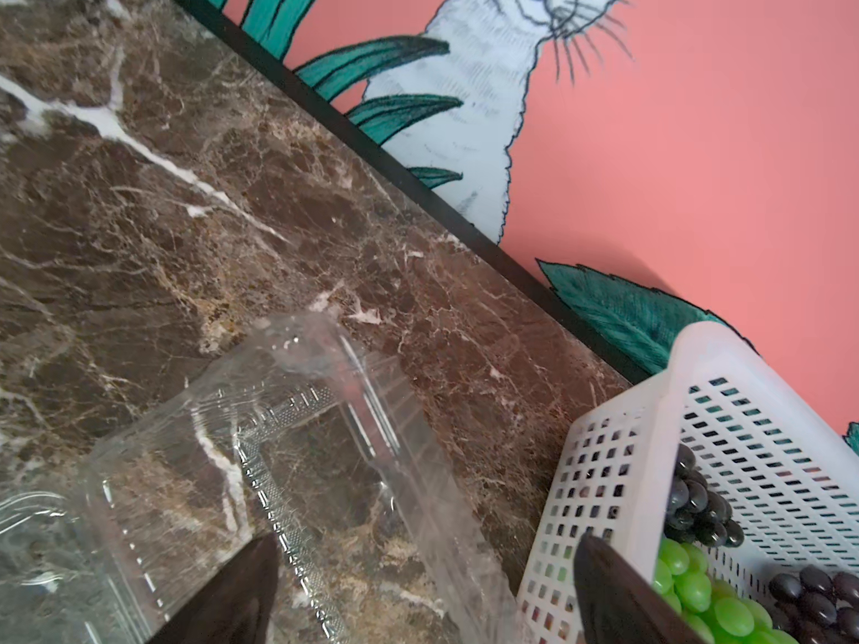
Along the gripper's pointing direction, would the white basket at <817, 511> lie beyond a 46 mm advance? yes
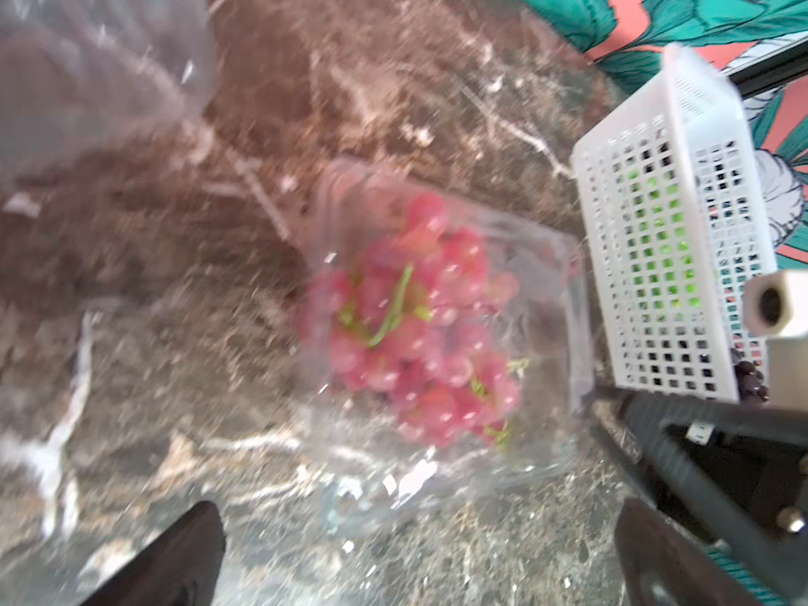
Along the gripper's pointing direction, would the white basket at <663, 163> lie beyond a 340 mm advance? no
